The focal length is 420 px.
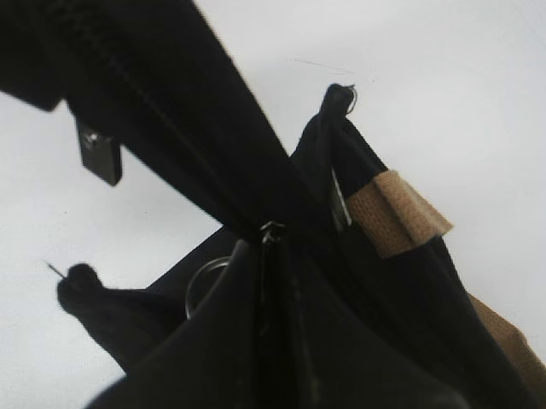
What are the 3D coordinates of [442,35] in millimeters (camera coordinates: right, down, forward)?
(147, -135, 370)

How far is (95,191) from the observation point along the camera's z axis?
306mm

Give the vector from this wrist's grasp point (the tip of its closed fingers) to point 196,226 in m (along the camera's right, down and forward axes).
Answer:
(-0.056, 0.002, 0.183)

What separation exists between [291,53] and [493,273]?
234 millimetres

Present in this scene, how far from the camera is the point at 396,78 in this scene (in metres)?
0.353

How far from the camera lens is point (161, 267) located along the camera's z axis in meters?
0.294

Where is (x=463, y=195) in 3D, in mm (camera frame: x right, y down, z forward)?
(147, 5, 328)

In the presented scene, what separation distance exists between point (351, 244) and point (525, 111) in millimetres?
300

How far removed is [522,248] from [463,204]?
53mm

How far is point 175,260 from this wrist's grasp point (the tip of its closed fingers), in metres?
0.190

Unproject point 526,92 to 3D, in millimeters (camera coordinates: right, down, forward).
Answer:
(215, -82, 360)

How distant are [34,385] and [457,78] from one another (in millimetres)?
387

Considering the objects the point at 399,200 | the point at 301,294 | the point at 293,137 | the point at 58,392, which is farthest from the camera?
the point at 293,137

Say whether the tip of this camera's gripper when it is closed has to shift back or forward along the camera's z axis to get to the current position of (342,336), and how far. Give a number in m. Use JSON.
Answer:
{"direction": "back", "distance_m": 0.047}

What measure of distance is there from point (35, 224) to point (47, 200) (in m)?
0.018

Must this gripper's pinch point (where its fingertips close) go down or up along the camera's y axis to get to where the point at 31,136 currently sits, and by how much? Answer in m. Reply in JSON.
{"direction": "up", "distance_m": 0.064}

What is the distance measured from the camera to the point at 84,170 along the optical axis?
31.0 cm

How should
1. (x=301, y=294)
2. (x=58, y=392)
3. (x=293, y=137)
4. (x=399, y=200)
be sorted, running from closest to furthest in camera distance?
(x=301, y=294), (x=399, y=200), (x=58, y=392), (x=293, y=137)

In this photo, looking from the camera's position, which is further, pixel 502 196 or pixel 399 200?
pixel 502 196

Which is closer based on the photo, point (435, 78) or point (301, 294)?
point (301, 294)

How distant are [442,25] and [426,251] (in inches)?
12.26

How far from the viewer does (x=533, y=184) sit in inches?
13.21

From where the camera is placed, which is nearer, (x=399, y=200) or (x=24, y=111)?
(x=399, y=200)

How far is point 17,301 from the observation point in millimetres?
280

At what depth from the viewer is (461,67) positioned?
361mm

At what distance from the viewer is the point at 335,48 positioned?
35.6cm

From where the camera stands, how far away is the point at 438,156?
1.102 ft
